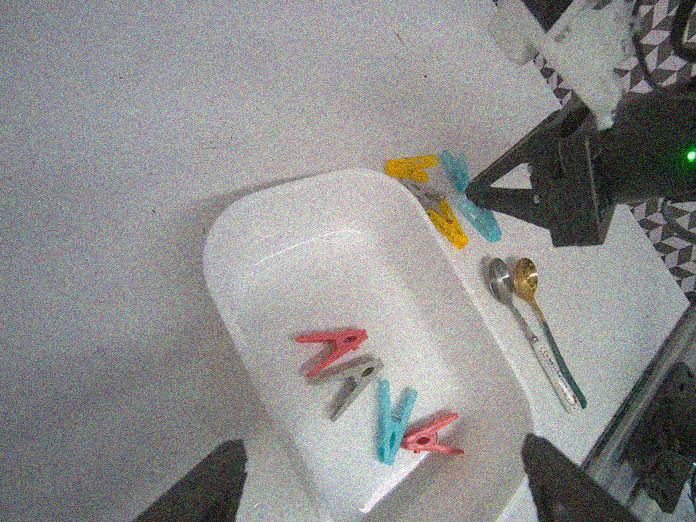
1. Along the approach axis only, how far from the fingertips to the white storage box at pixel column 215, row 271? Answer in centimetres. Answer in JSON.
{"value_cm": 11}
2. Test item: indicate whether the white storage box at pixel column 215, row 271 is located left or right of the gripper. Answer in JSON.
{"value": "left"}
